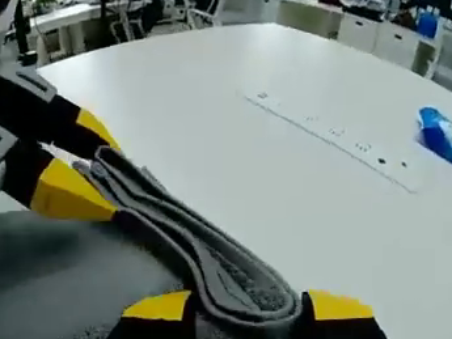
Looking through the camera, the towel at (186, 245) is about 141 millimetres away.
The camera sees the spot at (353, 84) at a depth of 492 millimetres.
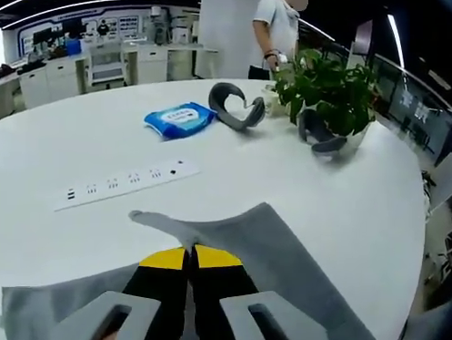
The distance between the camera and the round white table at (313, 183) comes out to 411 millimetres.
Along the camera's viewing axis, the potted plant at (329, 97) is 486 millimetres out.
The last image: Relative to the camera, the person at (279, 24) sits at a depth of 1003 millimetres.
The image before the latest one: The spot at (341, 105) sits 402 millimetres from the camera.
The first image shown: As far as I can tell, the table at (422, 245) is 196 millimetres from the camera.
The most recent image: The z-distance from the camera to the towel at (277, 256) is 258 millimetres.
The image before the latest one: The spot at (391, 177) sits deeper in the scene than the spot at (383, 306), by 113 millimetres.
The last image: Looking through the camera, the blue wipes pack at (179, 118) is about 475 millimetres away.
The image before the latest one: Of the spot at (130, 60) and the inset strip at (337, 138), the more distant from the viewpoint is the spot at (130, 60).
